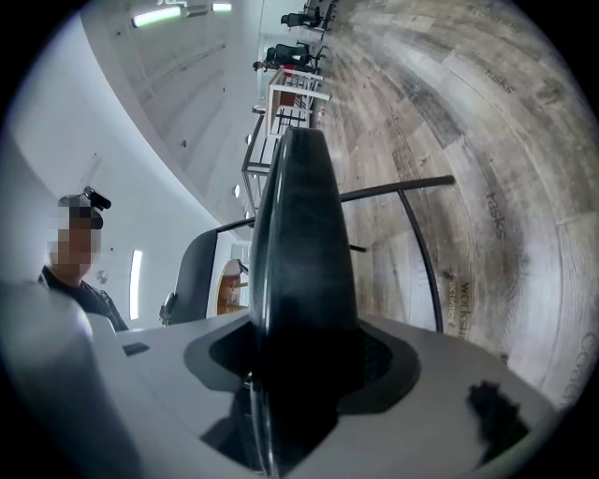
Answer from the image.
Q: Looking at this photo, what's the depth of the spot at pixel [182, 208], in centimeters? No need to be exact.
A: 284 centimeters.
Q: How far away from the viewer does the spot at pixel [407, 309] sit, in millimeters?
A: It's about 361 millimeters away.
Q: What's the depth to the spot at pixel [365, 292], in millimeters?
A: That's 589 millimeters.
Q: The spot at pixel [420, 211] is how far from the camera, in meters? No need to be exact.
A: The depth is 0.35 meters.
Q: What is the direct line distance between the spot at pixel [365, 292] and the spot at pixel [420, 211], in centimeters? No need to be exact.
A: Around 41 centimeters, point to point.
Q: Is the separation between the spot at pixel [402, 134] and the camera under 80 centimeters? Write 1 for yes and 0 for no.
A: 1
